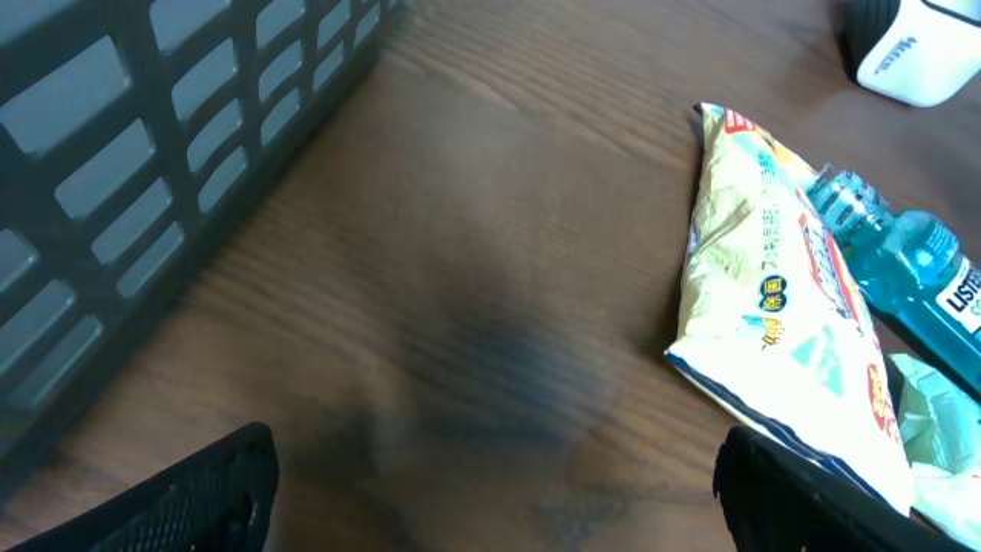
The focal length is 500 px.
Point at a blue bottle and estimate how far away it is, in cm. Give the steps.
Location: (917, 278)
Opposite edges: (876, 310), (952, 234)
Size in the image = sqrt((952 - 876)^2 + (310 - 234)^2) = 107 px
True size ≈ 5.6 cm
Distance = focal length * true size / size in the image = 500 * 5.6 / 107 = 26.2 cm
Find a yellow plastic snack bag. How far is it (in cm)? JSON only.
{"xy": [774, 350], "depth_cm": 20.1}
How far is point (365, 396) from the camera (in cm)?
19.1
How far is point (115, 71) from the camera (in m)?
0.102
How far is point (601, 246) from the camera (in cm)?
25.9
